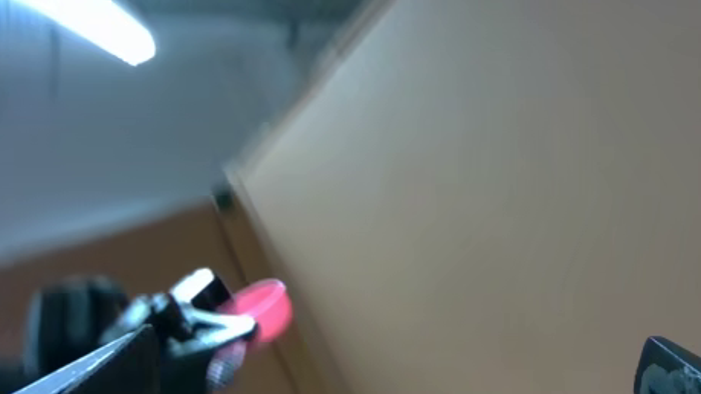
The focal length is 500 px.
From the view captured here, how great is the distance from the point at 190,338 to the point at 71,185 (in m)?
2.089

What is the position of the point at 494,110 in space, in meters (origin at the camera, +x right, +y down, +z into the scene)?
(0.207, -0.124, 0.692)

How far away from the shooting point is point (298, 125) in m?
1.025

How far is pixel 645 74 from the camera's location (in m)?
0.536

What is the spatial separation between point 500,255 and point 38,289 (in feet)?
2.742

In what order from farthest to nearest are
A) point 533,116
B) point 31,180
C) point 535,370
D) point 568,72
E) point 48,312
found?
point 31,180, point 535,370, point 533,116, point 568,72, point 48,312

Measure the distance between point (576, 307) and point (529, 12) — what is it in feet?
1.343

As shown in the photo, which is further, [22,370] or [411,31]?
[411,31]

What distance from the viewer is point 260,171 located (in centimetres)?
116.7

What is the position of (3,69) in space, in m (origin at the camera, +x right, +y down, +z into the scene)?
(-1.423, -0.530, 2.160)

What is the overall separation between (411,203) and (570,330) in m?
0.321

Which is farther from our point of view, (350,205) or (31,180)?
(31,180)

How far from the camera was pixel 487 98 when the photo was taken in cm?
69.5

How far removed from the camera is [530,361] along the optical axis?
2.463 ft

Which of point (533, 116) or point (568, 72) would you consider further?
point (533, 116)

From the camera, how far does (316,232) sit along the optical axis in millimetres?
1067

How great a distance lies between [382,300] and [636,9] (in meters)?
0.659

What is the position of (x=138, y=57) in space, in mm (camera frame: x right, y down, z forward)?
(-856, -570, 2078)

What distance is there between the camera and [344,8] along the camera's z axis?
255.2cm

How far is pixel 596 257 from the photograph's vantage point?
0.633 metres

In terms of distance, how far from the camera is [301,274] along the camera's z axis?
3.759 feet

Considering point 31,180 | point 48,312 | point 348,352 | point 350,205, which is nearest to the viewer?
point 48,312

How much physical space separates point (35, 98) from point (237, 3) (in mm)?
983
